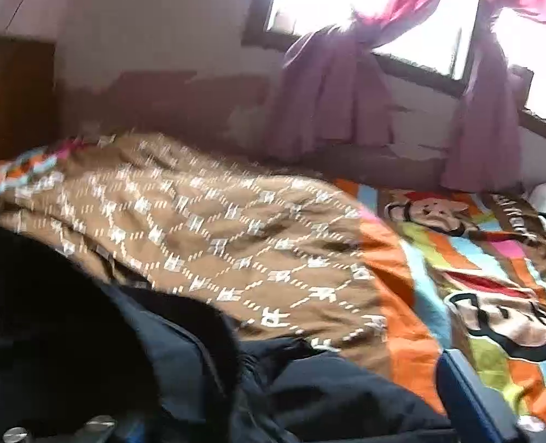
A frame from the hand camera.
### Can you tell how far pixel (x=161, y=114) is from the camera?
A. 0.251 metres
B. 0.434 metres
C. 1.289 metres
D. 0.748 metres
C

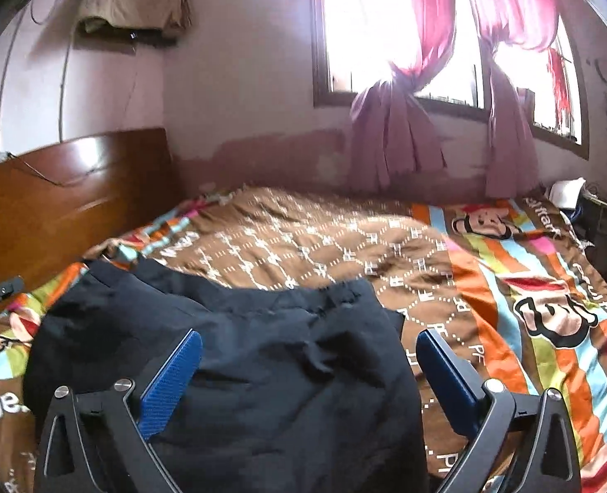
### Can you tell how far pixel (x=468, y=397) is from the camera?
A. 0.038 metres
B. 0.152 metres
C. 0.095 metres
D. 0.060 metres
D

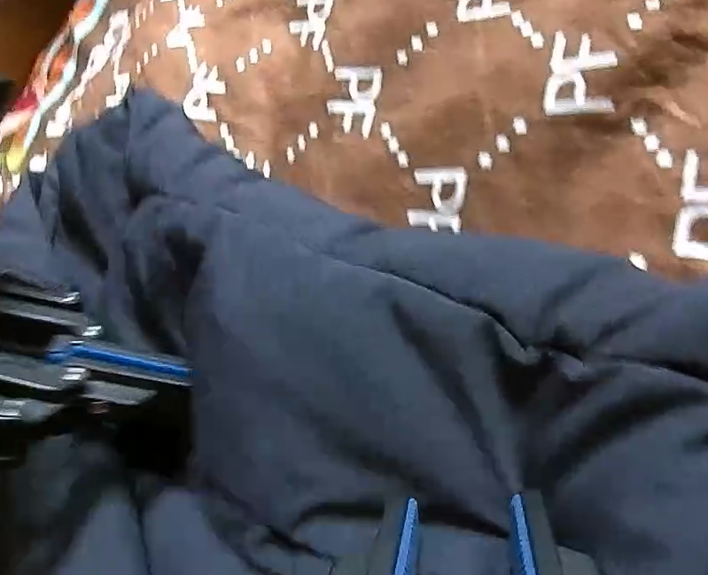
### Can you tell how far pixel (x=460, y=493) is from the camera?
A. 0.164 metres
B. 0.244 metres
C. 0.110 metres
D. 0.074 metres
C

